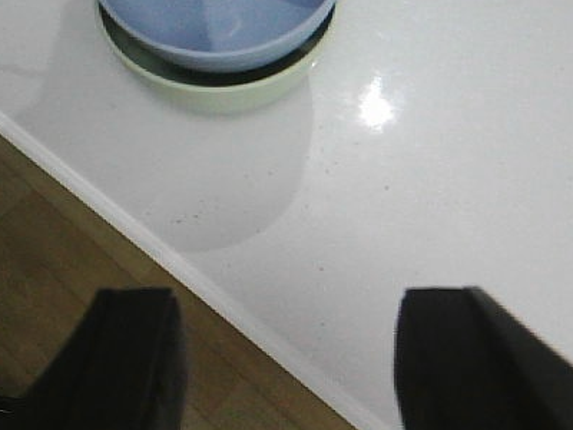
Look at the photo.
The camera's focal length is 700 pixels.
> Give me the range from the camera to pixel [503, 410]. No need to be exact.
I'd estimate 9 centimeters.
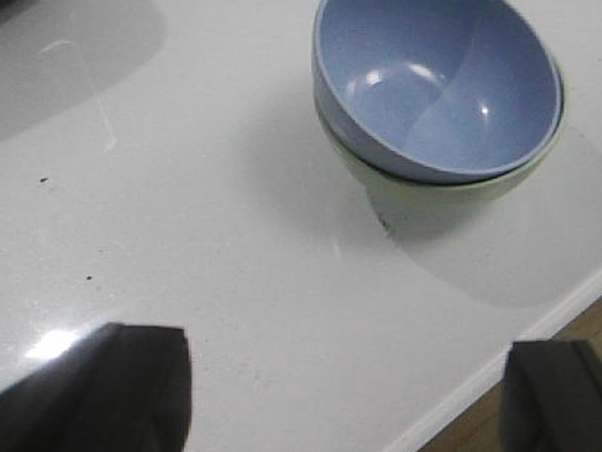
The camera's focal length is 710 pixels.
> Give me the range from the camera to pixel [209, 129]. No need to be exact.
I'd estimate 45 centimeters.
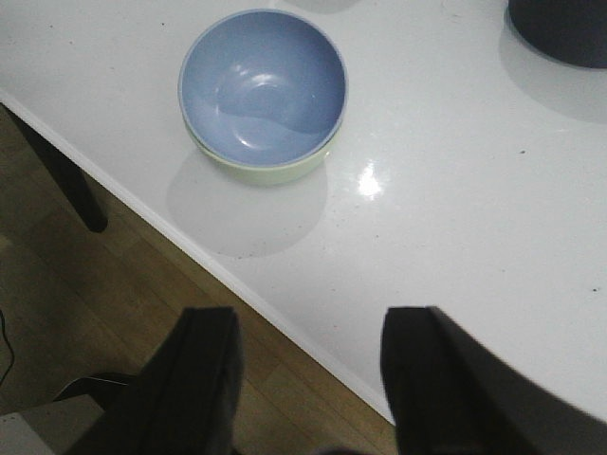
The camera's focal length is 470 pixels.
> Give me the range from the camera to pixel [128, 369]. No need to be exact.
I'd estimate 109 centimeters.
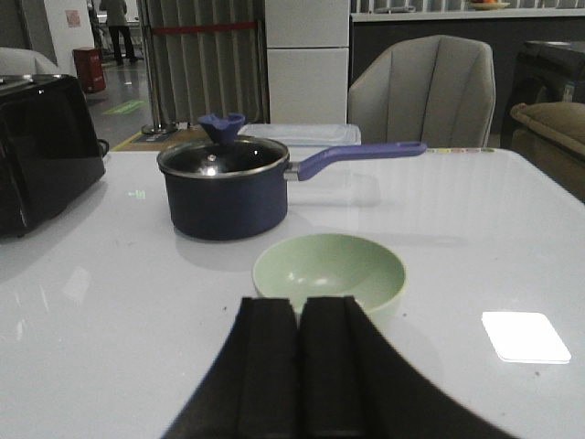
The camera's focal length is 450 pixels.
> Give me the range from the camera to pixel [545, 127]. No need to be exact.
I'd estimate 149 centimeters.
